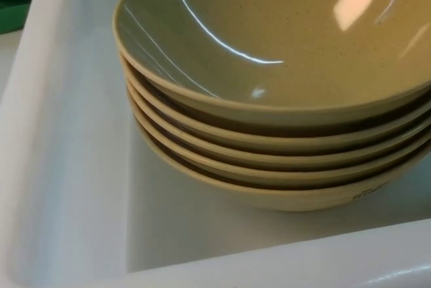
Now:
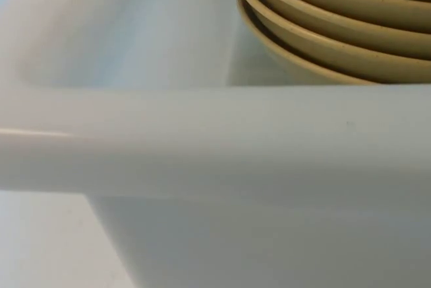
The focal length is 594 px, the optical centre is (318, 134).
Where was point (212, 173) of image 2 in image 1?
out of view
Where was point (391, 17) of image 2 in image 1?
[259, 147]
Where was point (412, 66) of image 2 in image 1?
[279, 177]
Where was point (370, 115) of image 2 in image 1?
[248, 276]
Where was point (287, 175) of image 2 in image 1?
out of view
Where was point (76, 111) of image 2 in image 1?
out of view
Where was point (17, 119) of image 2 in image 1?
out of view
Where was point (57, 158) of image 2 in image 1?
out of view
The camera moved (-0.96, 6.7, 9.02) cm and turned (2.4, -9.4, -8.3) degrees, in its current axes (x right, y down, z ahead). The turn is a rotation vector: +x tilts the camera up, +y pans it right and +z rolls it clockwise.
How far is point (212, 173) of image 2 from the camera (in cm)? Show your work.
Same point in image 1: out of view, so can't triangulate
Depth ≈ 13.7 cm
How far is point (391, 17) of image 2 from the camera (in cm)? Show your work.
Same point in image 1: (259, 147)
Lens distortion: small
Corrected for the turn = (259, 147) rotated by (-2.4, 9.4, 8.3) degrees = (353, 170)
Disparity in y = 170 − 17 = 153 px
Pixels from centre = 170 − 134 = 36 px
Depth = (focal length × move down − pixels from centre × move ahead) ÷ disparity = (594 × 6.7 − 36 × 9.02) ÷ 153 = (3979.8 − 324.72) ÷ 153 = 3655.08 ÷ 153 = 23.9 cm
